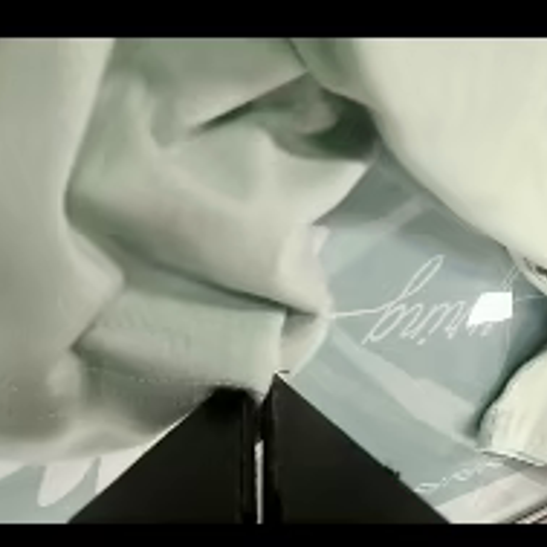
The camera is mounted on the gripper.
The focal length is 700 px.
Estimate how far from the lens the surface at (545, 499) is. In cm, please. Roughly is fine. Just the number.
51
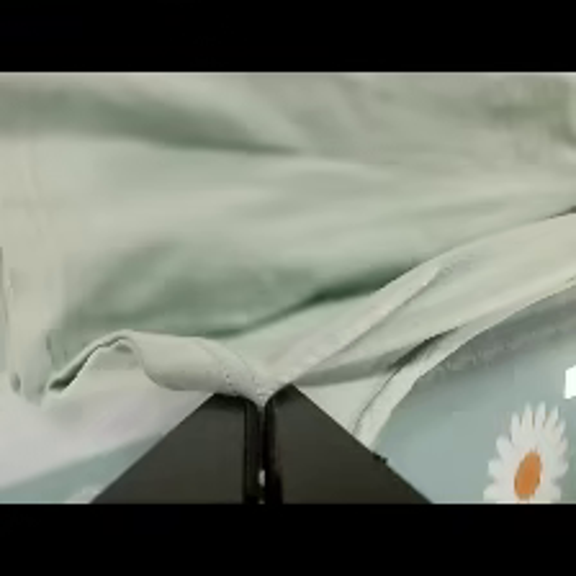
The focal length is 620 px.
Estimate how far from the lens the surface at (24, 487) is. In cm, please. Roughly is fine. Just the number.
27
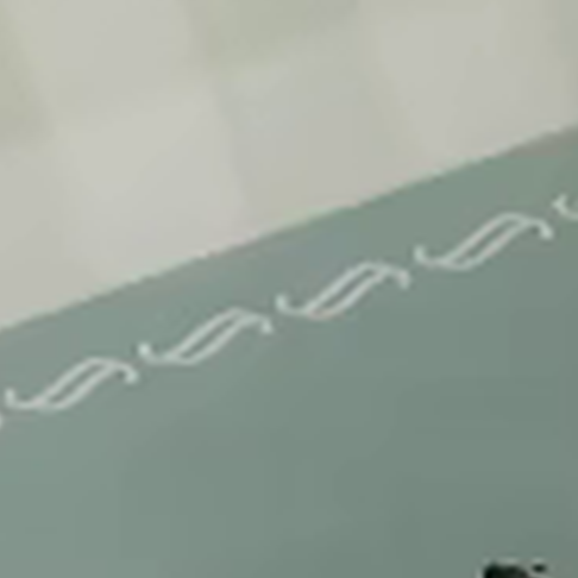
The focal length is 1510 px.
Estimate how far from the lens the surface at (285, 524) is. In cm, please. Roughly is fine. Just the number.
37
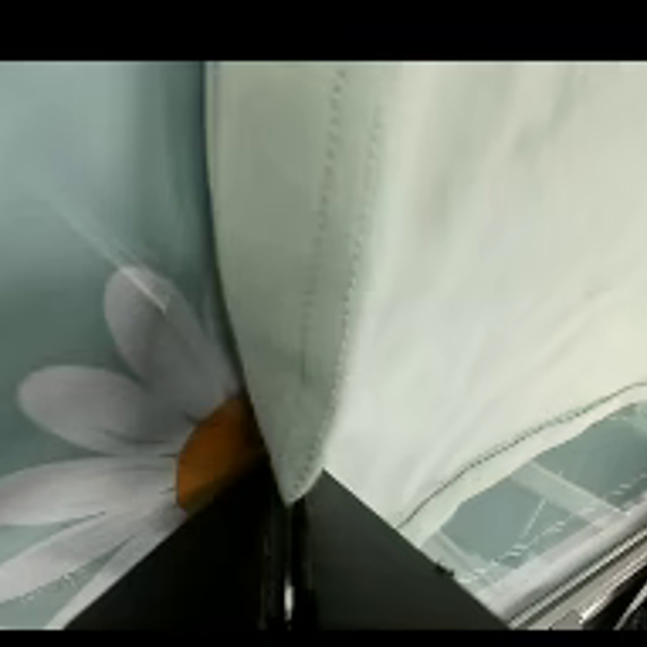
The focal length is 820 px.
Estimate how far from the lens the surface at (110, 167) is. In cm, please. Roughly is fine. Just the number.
10
